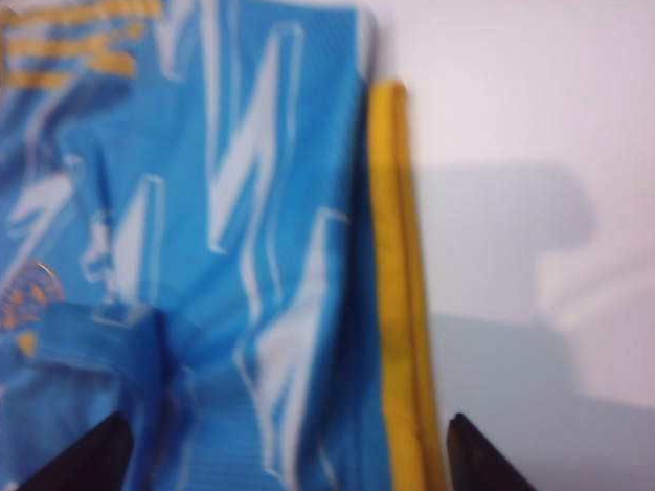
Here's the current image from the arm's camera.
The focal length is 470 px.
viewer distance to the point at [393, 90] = 16 cm.
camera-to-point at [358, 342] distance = 16 cm.
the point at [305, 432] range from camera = 16 cm.
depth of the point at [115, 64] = 25 cm.
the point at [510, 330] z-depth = 13 cm.
